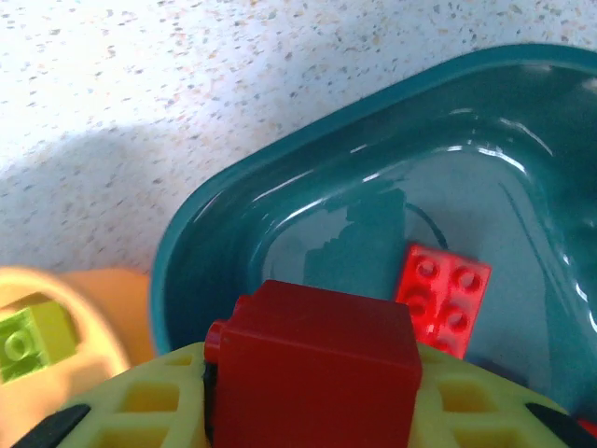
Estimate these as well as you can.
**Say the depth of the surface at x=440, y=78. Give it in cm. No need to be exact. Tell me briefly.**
Along the camera's viewing axis, the surface at x=440, y=78 is 10 centimetres out.

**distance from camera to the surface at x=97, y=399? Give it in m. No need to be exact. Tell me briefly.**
The surface at x=97, y=399 sits 0.06 metres from the camera.

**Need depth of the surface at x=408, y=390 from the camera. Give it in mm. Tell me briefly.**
The camera sees the surface at x=408, y=390 at a depth of 65 millimetres.

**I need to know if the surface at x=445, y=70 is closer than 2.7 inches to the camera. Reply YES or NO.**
NO

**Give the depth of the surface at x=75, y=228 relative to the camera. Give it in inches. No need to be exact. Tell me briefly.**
From the lens, the surface at x=75, y=228 is about 8 inches away.

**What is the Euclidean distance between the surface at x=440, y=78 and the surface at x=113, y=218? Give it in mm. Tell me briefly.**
The 3D distance between the surface at x=440, y=78 and the surface at x=113, y=218 comes to 172 millimetres.

